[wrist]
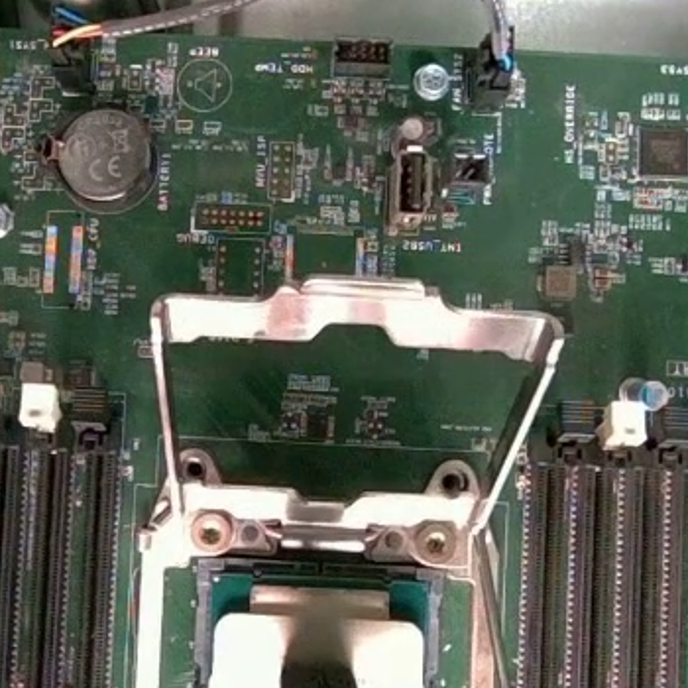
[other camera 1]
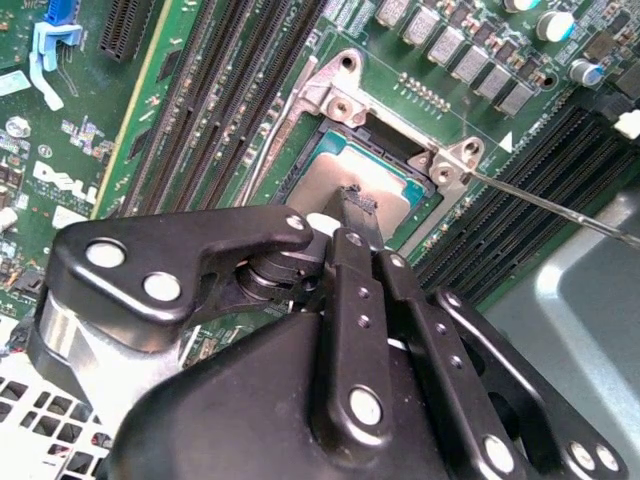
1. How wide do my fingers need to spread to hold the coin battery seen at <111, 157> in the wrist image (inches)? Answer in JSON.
{"estimate_in": 0.8}
